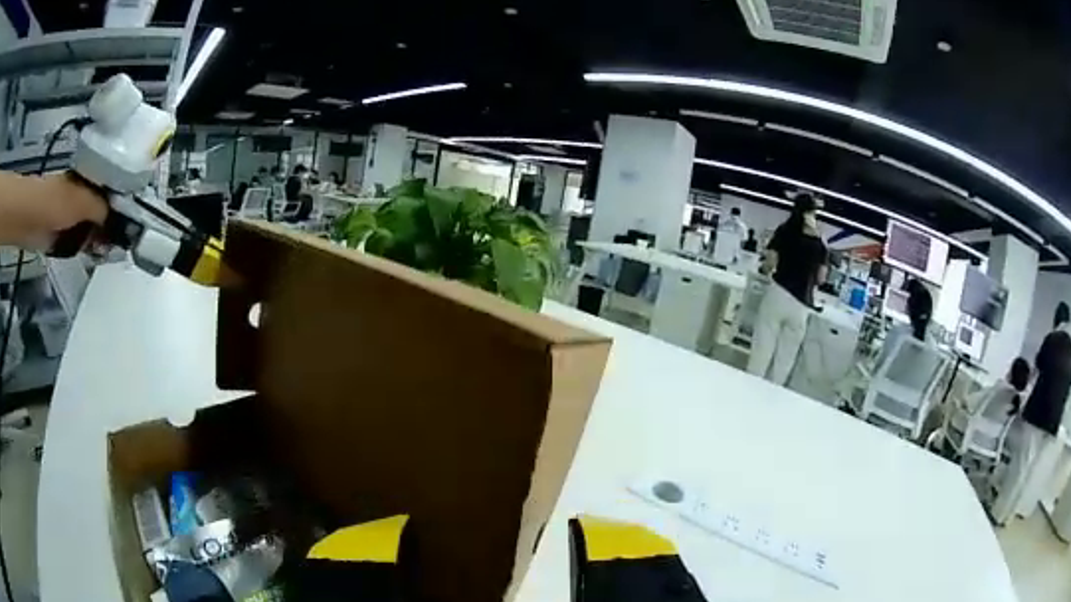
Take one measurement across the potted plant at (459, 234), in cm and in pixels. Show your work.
Physical size: about 31.2 cm
Opposite edges: (378, 206), (557, 268)
Size in pixels = sqrt((557 - 378)^2 + (268 - 206)^2) = 189 px
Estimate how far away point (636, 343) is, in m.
0.916
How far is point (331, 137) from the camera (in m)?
5.532
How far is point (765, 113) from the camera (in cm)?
345.0
